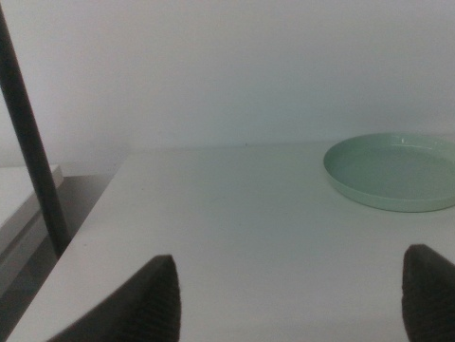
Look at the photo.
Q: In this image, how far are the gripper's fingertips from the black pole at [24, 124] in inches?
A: Approx. 13.8 in
